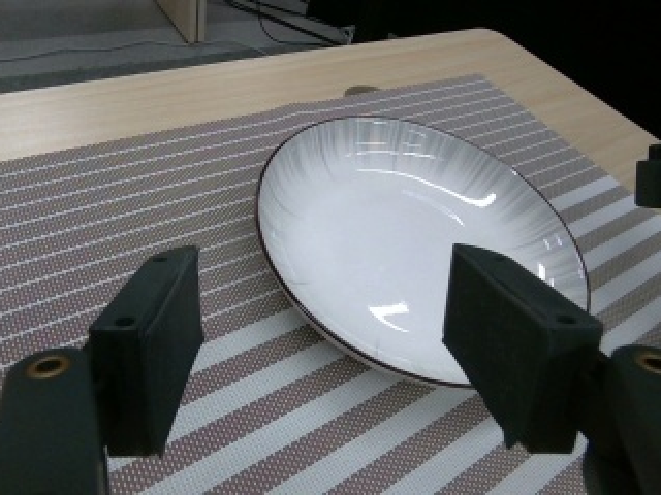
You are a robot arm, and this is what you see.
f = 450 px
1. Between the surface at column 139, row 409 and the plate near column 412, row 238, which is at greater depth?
plate near column 412, row 238
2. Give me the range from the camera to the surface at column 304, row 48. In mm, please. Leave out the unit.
1745
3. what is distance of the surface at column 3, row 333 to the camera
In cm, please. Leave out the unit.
18.2
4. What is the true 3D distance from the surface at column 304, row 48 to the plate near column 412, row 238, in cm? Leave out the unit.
166.5
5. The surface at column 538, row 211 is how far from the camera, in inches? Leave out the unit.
11.1
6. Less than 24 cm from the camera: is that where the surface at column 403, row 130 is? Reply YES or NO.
NO
